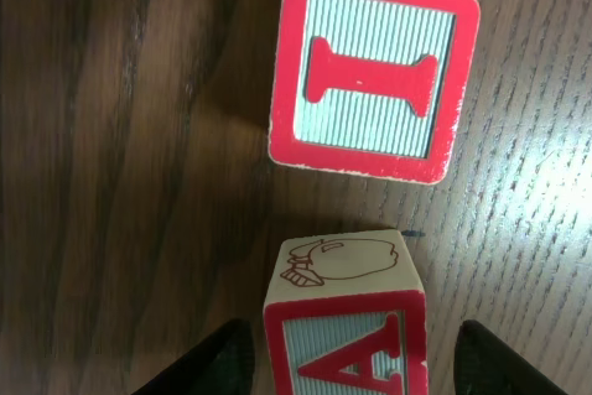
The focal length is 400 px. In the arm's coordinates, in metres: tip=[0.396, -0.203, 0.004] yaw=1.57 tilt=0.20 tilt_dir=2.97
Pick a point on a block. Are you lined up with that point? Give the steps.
Block: at (343, 313)
Going straight down, the gripper lands at: (346, 340)
Offset right in the image ≈ -0.001 m
Offset up in the image ≈ 0.017 m
Image right, in the arm's axes = (cos(yaw), sin(yaw)) = (cos(1.57), sin(1.57)) = (0.001, 1.000)
Image up, in the arm's axes = (-sin(yaw), cos(yaw)) = (-1.000, 0.001)
Move = offset right × image right + offset up × image up = -0.001 × (0.001, 1.000) + 0.017 × (-1.000, 0.001) = (-0.017, -0.001) m
New position = tip + move = (0.396, -0.203) + (-0.017, -0.001) = (0.379, -0.204) m
Distance to move = √((-0.017)² + (-0.001)²) = 0.017 m
Lined up (within 0.02 m)? 0.017 < 0.02, so yes
